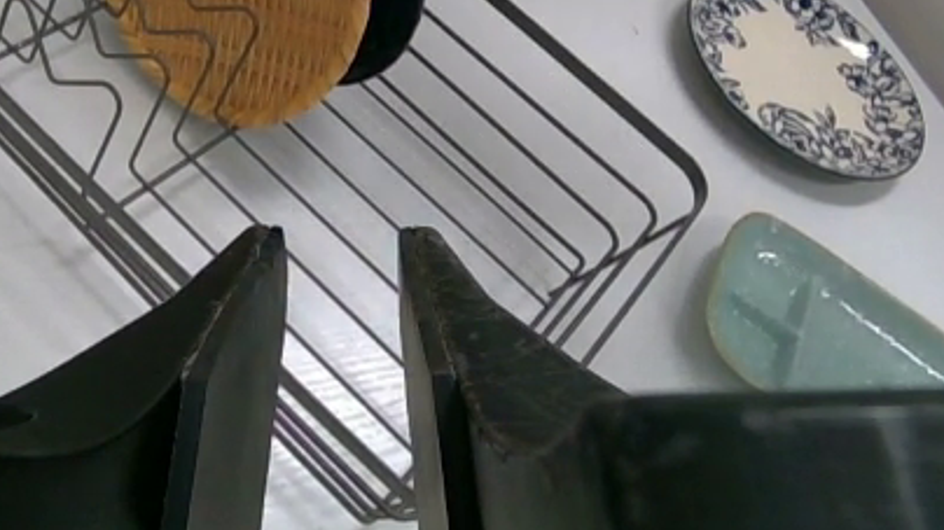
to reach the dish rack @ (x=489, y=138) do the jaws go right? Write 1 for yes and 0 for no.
1
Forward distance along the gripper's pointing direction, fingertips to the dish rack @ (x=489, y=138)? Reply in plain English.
28.8 cm ahead.
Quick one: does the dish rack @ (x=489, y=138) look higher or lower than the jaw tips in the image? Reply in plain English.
The dish rack @ (x=489, y=138) is higher in the image.
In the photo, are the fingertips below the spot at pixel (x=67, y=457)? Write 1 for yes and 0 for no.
0.
